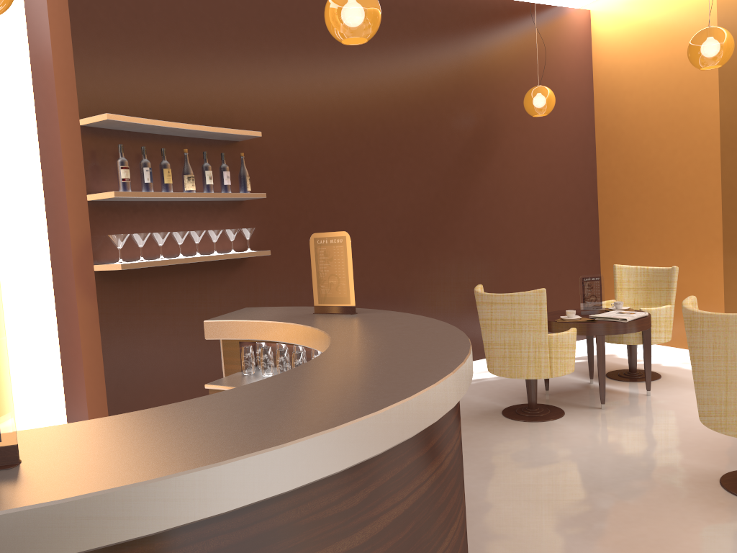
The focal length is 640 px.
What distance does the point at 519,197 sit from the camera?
22.3ft

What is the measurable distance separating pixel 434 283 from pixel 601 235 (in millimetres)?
2348

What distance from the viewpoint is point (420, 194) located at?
613cm

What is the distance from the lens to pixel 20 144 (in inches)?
168

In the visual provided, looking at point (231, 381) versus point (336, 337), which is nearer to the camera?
point (336, 337)

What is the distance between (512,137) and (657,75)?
1.54 m

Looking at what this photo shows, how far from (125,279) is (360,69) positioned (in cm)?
288

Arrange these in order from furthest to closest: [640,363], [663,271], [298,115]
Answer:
[640,363], [663,271], [298,115]

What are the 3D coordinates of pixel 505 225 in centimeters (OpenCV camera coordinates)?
(144, -54, 672)

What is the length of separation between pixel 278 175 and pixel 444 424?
3.59m

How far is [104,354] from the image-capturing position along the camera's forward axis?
3.90m

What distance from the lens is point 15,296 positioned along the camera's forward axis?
4.20m

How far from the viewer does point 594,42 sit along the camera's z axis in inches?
281

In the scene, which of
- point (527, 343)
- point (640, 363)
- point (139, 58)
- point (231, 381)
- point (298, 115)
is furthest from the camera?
point (640, 363)

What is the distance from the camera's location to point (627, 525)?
311cm

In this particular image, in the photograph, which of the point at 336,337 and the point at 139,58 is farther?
the point at 139,58

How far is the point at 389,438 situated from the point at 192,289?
327 centimetres

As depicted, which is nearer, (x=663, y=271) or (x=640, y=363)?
(x=663, y=271)

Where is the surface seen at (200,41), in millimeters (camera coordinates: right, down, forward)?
(-1199, -1677, 4555)

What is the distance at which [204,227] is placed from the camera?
15.0 ft

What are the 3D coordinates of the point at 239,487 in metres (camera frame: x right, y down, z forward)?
(-0.25, 0.40, 1.21)

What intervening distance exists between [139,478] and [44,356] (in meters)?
3.73

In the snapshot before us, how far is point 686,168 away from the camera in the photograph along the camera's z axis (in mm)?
6257
